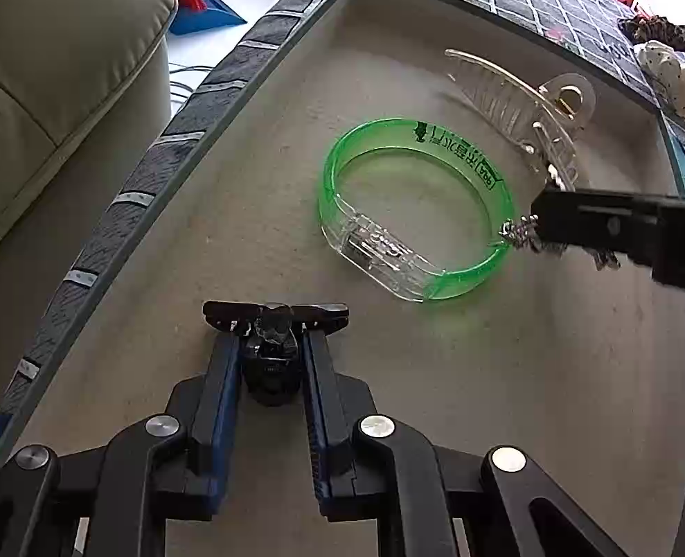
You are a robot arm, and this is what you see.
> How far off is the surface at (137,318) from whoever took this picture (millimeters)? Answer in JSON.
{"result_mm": 117}
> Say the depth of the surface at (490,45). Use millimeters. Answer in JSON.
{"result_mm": 212}
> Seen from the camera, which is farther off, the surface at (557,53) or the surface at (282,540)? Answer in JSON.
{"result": "surface at (557,53)"}
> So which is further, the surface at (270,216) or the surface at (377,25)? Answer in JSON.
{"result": "surface at (377,25)"}
